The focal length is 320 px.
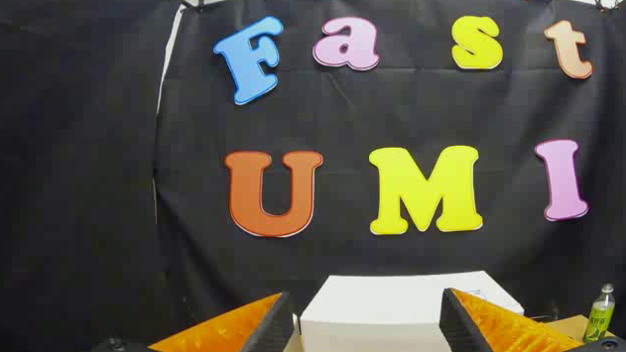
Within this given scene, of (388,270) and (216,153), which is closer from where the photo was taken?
(388,270)

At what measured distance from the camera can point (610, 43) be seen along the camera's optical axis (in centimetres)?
66.9

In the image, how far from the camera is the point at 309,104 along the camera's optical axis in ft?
3.084

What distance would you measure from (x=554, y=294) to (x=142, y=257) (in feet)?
4.203

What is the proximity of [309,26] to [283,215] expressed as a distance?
2.295 ft

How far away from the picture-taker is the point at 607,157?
0.688 meters

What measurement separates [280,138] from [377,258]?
0.489 metres

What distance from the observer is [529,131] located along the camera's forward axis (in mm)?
781

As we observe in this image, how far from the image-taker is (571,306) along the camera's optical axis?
0.688 meters

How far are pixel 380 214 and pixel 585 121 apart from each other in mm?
749

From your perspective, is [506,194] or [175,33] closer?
[506,194]

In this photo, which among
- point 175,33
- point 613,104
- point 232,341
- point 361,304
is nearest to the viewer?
point 232,341

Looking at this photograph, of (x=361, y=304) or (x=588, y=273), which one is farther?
(x=588, y=273)

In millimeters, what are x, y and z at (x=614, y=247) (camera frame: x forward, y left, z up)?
(651, -946, -294)

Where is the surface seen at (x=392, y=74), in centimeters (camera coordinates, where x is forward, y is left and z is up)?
(89.2, -23.3, 34.8)

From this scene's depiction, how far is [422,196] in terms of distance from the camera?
0.852 meters

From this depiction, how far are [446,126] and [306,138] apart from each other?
0.419 meters

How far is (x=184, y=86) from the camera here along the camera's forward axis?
3.268ft

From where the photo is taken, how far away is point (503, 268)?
767mm

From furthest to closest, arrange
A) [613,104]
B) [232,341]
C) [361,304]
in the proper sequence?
[613,104] > [361,304] > [232,341]

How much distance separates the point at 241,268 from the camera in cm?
91.1

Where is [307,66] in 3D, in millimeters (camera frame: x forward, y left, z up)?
(950, 29, 388)

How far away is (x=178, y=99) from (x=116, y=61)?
0.894ft
